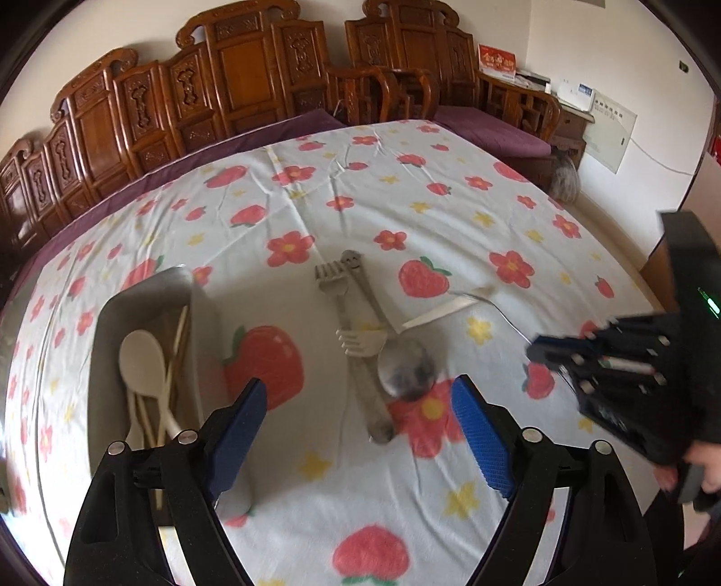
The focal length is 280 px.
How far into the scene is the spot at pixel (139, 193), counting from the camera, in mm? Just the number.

681

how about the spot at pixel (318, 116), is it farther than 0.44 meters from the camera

yep

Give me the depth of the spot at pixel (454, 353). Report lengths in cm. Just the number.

21.3

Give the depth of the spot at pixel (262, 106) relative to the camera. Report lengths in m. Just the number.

0.862

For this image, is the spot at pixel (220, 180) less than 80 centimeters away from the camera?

yep

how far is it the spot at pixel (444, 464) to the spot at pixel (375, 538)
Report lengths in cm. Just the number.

7.0

